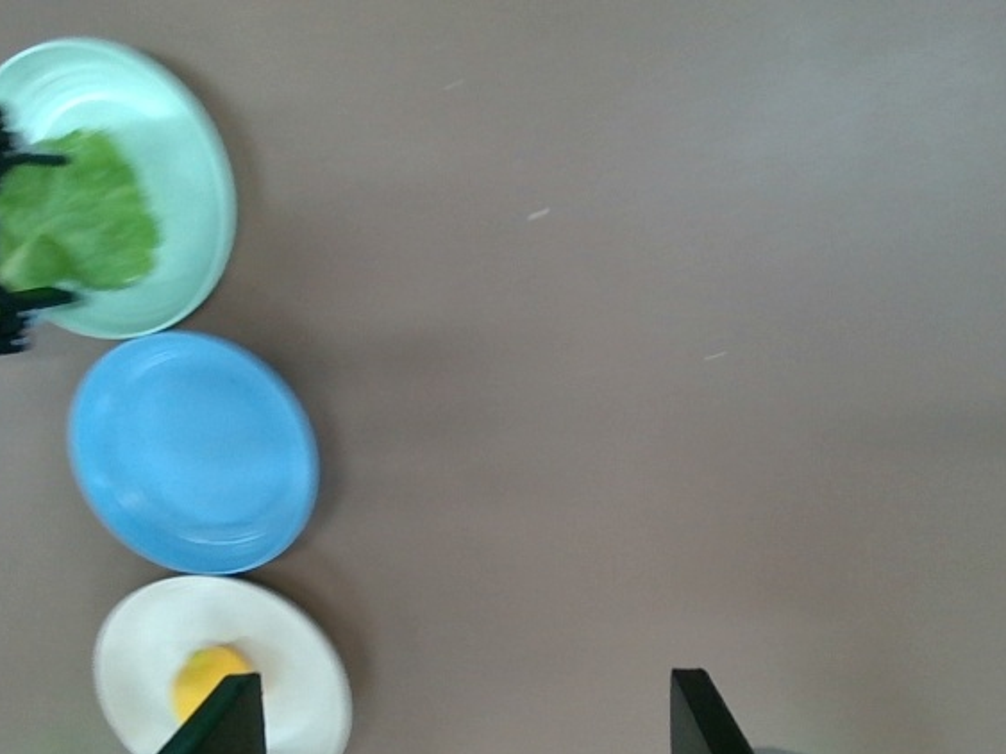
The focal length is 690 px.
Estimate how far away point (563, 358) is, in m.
0.510
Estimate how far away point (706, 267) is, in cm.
48.0
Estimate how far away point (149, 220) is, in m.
0.506
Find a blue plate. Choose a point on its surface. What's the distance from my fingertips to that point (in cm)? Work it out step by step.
Where the fingertips would meet: pixel (468, 683), depth ≈ 16.4 cm
Blue plate: pixel (193, 454), depth ≈ 55.6 cm
Ahead = object depth − fingertip depth = 55.6 − 16.4 = 39.2 cm
Right of the fingertips ≈ -24.7 cm
Down from the fingertips ≈ -4.1 cm
Total distance = √(ahead² + right² + down²) = √(39.2² + (-24.7)² + (-4.1)²) = 46.5 cm
